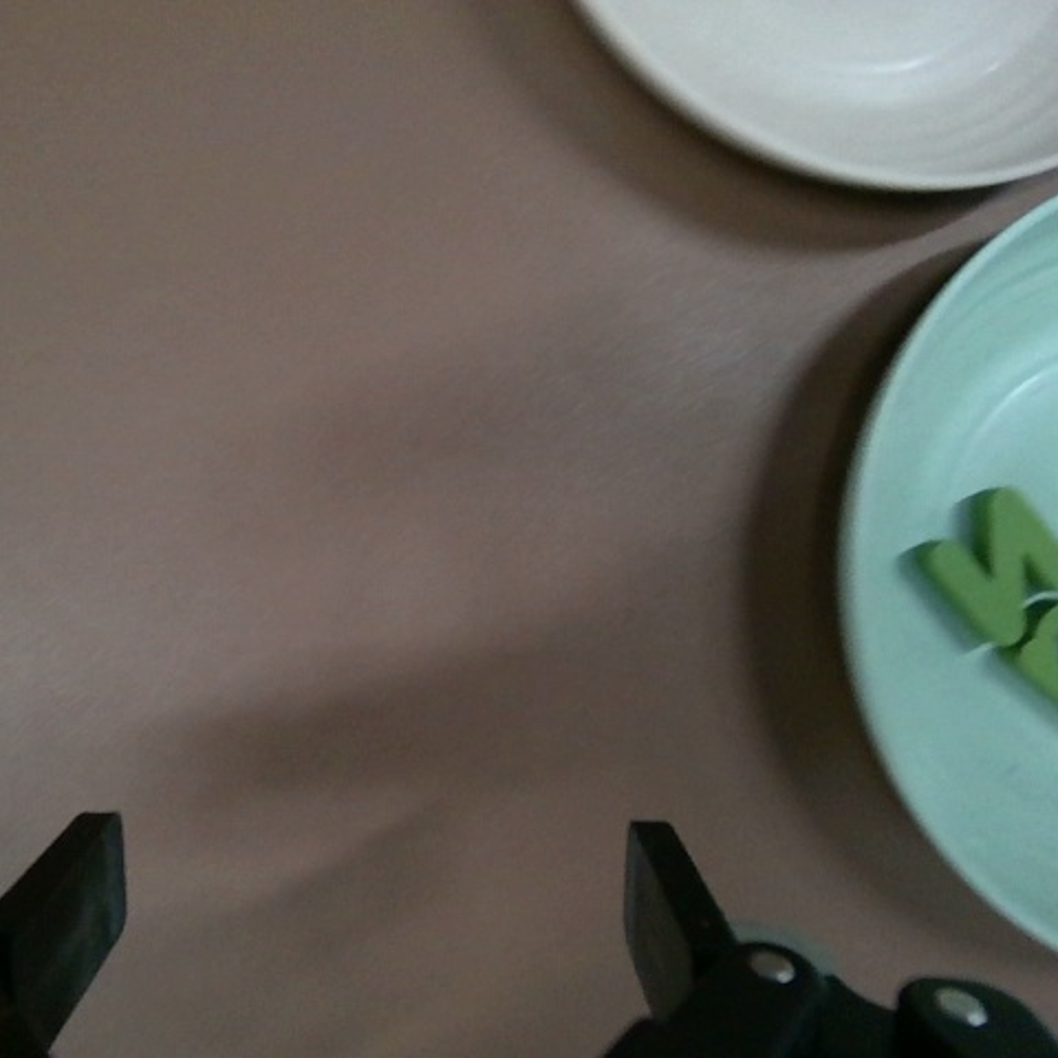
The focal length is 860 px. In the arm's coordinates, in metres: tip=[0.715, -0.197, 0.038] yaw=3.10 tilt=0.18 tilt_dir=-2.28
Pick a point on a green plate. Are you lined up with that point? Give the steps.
Green plate: pixel (1008, 380)
Where the gripper would land: (369, 806)
Error right in the picture ≈ 0.165 m
Error up in the picture ≈ 0.104 m
Picture right, in the arm's axes = (cos(yaw), sin(yaw)) = (cos(3.10), sin(3.10)) = (-0.999, 0.042)
Picture up, in the arm's axes = (-sin(yaw), cos(yaw)) = (-0.042, -0.999)
Move = error right · picture right + error up · picture up = 0.165 · (-0.999, 0.042) + 0.104 · (-0.042, -0.999) = (-0.169, -0.097) m
New position = tip + move = (0.715, -0.197) + (-0.169, -0.097) = (0.546, -0.294) m
Distance to move = √((-0.169)² + (-0.097)²) = 0.195 m
Lined up (within 0.02 m)? 0.195 ≥ 0.02, so no
